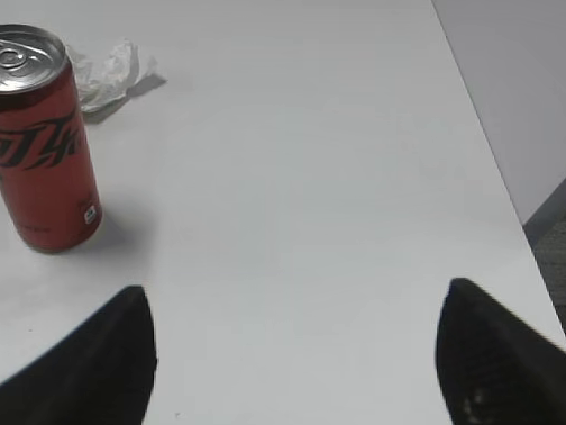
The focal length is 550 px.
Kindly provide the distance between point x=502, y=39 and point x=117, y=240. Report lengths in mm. 368 millimetres
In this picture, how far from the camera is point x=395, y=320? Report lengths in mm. 379 millimetres
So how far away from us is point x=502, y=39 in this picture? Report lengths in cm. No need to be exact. 49 centimetres
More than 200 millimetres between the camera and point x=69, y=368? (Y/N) N
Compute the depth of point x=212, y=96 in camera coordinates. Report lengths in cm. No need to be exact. 49 centimetres
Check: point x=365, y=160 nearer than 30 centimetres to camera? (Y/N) N
